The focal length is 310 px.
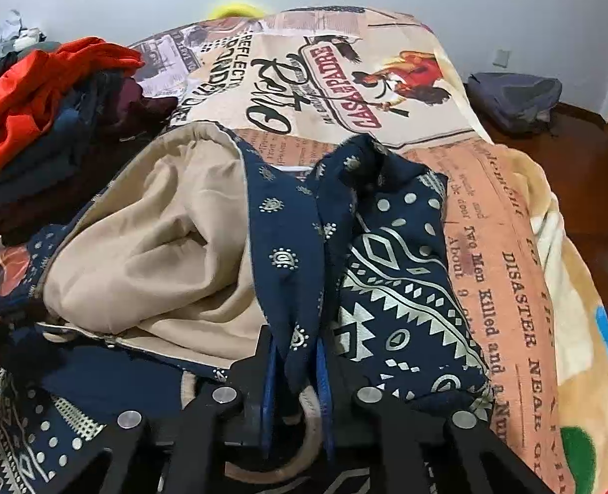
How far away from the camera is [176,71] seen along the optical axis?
1.664 feet

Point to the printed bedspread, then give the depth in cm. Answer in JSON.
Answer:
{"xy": [493, 240], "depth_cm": 17.4}

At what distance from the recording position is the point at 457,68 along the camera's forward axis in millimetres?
1164

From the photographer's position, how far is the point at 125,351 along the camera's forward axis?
0.532 feet

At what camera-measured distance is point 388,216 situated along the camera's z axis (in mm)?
172

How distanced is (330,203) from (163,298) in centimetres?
9.8

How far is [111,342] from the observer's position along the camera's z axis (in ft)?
0.512

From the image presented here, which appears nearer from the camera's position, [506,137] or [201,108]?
[201,108]

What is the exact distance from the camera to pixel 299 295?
0.121 m

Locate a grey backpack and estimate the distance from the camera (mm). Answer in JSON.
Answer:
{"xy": [512, 97], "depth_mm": 932}

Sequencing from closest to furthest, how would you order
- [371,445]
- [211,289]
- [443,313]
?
[371,445]
[443,313]
[211,289]

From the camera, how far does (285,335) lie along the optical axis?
10.6 centimetres

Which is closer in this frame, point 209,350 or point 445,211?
point 209,350

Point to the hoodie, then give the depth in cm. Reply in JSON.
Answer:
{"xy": [408, 290], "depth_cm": 13.3}

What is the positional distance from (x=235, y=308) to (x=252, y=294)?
0.035ft

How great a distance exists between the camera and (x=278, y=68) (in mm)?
462

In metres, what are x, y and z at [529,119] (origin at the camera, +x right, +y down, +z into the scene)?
(0.941, -0.541, 0.945)

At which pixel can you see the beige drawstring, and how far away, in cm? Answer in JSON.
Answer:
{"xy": [312, 439], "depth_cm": 8.7}

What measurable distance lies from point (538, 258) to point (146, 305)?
249 millimetres

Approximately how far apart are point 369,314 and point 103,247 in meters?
0.174

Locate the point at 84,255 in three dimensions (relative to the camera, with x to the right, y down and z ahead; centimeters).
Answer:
(-15.3, 0.4, 17.6)
